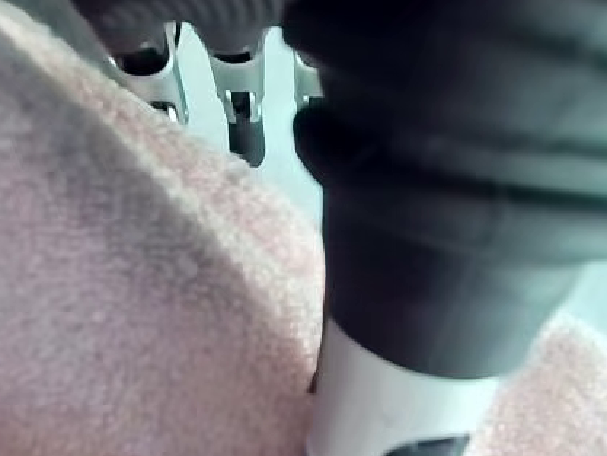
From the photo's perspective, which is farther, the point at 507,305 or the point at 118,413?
the point at 118,413

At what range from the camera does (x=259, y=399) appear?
0.105 m

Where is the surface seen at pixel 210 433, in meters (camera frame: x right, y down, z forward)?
(-0.021, 0.047, 0.102)

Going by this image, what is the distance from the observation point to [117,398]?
0.103 m

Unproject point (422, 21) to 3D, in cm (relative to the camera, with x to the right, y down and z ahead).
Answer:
(1.4, -2.4, 5.1)

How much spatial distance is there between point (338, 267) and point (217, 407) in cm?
5.3

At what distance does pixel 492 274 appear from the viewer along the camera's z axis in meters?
0.061

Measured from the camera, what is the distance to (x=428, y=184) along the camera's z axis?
0.058 meters

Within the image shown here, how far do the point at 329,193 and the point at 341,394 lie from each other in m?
0.036

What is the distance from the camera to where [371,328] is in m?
0.070

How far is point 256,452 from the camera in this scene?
0.103 m

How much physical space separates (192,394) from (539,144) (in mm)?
87

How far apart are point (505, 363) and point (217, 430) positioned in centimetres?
6.6

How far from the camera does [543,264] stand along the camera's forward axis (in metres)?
0.061

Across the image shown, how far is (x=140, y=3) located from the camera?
0.077 metres

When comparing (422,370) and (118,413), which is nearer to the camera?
(422,370)

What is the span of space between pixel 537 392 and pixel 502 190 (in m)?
0.077

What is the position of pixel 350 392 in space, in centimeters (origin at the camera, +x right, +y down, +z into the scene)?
(0.8, 2.8, 7.6)

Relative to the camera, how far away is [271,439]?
10.4 centimetres

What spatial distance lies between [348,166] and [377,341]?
2.8 centimetres

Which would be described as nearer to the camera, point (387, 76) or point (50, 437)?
point (387, 76)
